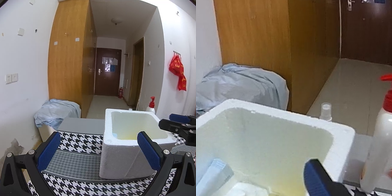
**Question:** What's the range from the camera to the bottle at [380, 142]?
**Answer:** 0.29 meters

**Question:** Can you tell me which is farther away, the point at [278, 30] or the point at [296, 144]?
**Answer:** the point at [278, 30]

**Question:** Which is closest to the camera between the point at [271, 52] and the point at [368, 133]?
**Answer:** the point at [271, 52]

**Question:** If I'm looking through this camera, how far away is the point at [310, 102]?
**Answer:** 2.09 meters

